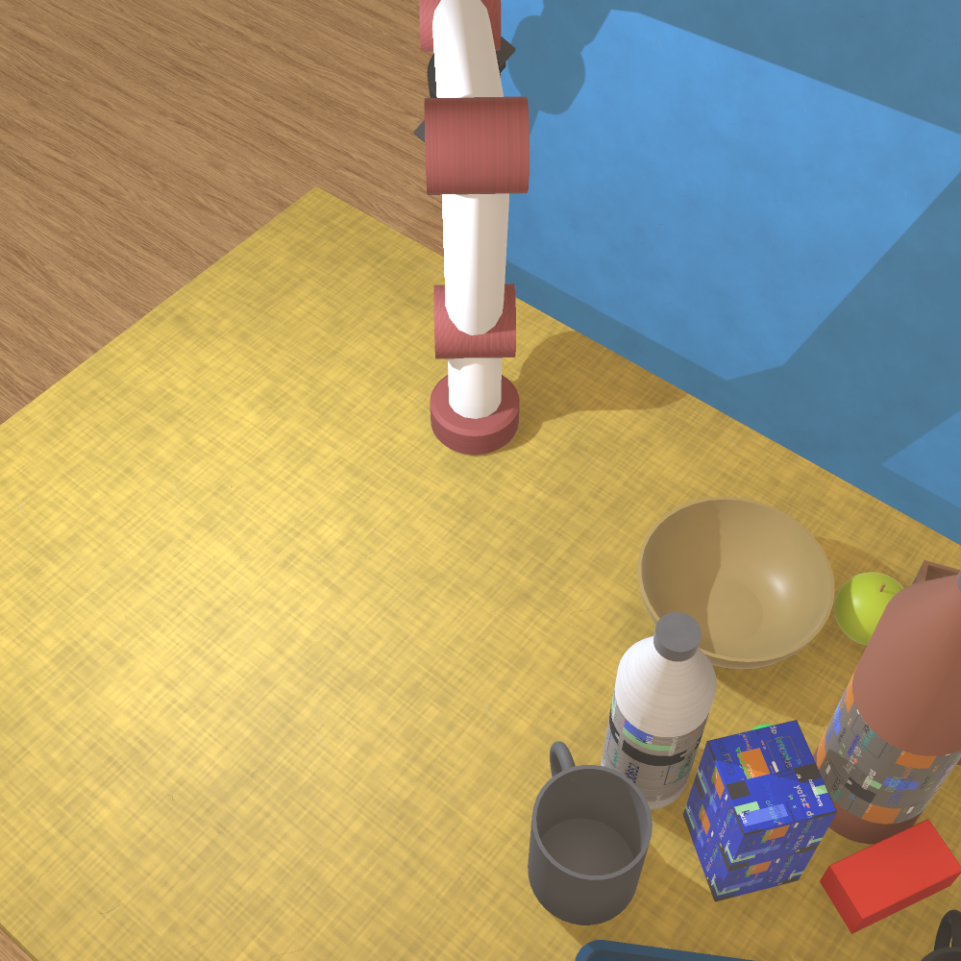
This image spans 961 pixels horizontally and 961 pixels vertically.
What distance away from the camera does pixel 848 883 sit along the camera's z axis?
2.995 feet

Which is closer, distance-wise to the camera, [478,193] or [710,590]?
[478,193]

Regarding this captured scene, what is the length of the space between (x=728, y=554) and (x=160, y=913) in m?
0.544

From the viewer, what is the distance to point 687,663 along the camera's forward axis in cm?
84.7

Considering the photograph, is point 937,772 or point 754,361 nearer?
point 937,772

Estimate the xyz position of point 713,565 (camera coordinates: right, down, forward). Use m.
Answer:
(0.202, 0.074, 1.110)

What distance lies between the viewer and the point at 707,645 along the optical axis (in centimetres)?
106.3

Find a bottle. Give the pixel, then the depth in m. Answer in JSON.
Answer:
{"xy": [660, 709], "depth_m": 0.861}

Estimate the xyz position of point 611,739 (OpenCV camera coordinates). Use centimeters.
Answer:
(9.6, 19.0, 93.9)

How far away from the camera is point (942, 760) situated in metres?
0.851

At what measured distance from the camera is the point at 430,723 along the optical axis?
40.40 inches

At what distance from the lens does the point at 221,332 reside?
128.6 centimetres

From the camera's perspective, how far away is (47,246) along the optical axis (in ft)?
7.380

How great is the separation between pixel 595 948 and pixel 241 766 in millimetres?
306

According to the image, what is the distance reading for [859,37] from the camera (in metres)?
1.147

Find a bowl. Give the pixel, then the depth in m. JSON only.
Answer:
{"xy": [738, 579], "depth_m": 1.104}

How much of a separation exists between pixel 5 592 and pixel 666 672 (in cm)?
59.0

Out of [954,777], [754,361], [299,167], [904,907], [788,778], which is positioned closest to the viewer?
[788,778]

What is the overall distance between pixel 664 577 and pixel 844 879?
0.288 meters
